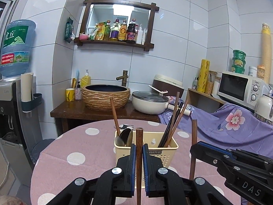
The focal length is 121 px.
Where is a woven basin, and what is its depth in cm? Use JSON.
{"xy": [105, 96], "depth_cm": 75.8}
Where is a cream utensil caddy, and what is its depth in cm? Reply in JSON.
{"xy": [168, 152], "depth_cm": 25.8}
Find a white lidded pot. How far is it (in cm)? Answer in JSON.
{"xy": [150, 104], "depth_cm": 82.2}
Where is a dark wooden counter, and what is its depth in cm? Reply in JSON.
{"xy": [73, 110], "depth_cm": 76.1}
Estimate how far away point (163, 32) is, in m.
1.031
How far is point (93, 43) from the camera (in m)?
0.963
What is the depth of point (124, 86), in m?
1.100
